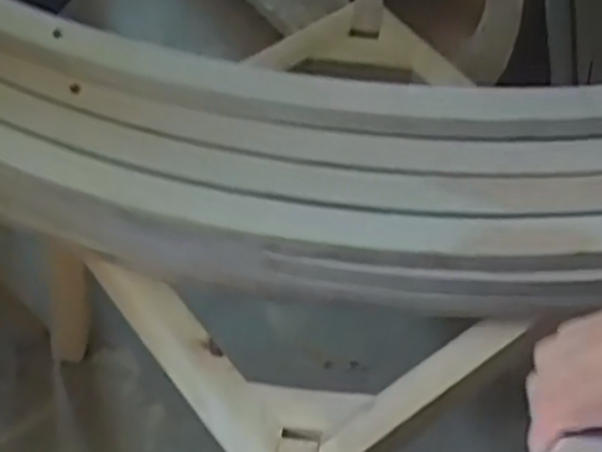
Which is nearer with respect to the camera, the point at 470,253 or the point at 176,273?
the point at 470,253

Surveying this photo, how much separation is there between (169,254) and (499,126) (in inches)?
12.33

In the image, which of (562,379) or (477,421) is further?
(477,421)

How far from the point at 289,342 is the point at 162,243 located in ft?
1.459

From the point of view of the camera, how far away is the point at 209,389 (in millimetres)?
731

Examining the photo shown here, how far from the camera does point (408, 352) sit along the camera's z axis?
1143 mm

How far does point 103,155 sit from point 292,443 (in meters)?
0.301

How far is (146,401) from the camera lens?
1129 millimetres

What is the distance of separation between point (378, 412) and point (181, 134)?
301 mm

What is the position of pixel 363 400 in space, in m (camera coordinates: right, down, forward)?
(0.056, 0.155, 0.721)

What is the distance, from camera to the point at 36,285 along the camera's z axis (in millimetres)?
1127

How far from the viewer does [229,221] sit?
0.696 m

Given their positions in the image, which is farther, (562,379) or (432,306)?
(432,306)

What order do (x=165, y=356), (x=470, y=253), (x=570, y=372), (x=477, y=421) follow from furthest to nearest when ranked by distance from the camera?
(x=477, y=421), (x=165, y=356), (x=470, y=253), (x=570, y=372)

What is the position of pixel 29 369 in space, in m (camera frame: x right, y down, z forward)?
(-0.370, 0.198, 1.143)

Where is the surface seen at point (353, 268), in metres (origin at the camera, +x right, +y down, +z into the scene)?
(0.045, 0.037, 0.705)

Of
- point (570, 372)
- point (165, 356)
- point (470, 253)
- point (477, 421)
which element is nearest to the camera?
point (570, 372)

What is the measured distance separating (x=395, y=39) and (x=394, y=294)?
36.5cm

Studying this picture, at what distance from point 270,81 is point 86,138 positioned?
0.171m

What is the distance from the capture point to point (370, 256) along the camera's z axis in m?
0.693

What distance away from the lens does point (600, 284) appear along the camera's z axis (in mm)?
703

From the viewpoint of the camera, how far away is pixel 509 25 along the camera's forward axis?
3.665 feet

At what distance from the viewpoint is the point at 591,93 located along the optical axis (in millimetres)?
751
